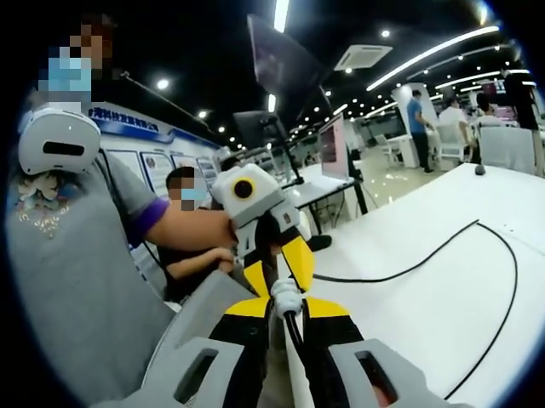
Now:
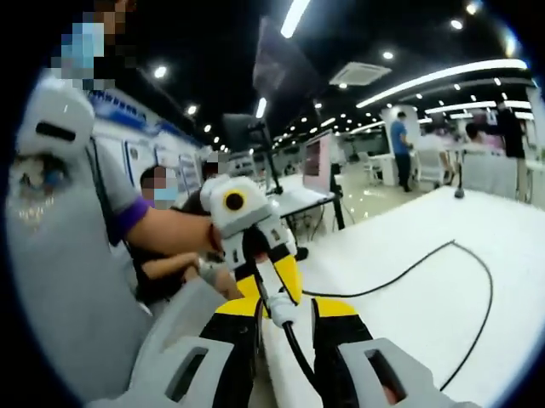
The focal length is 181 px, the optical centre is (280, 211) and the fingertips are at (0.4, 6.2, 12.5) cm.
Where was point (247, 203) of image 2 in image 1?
[256, 190]
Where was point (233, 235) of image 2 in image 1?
[247, 224]
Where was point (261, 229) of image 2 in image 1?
[274, 214]
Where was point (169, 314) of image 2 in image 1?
[186, 311]
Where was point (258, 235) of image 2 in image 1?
[272, 221]
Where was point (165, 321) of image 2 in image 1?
[181, 319]
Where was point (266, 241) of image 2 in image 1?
[278, 226]
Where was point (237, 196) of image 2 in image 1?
[245, 183]
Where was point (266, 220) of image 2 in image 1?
[279, 205]
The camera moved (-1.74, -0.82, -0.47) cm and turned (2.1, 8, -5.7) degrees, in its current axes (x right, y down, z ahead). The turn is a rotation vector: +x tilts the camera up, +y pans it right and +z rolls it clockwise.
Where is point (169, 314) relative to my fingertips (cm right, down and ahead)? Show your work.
Same point in image 1: (186, 311)
Lens distortion: too large to triangulate
Estimated depth ~ 21.2 cm
Right of the camera ~ -17.5 cm
Down from the camera ~ 16.4 cm
Offset = (right, down, depth) - fingertips = (-17.5, 16.4, 21.2) - (0.4, 6.2, 12.5) = (-17.9, 10.2, 8.7) cm
If I closed now, would that point be between the fingertips? no
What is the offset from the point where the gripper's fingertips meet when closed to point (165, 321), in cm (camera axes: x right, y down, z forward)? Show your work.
Same point in image 1: (181, 319)
Lens distortion: too large to triangulate
Estimated depth ~ 19.5 cm
Right of the camera ~ -17.4 cm
Down from the camera ~ 16.7 cm
Offset = (right, down, depth) - fingertips = (-17.4, 16.7, 19.5) - (0.4, 6.2, 12.5) = (-17.8, 10.5, 7.0) cm
If I closed now, would that point be between the fingertips? no
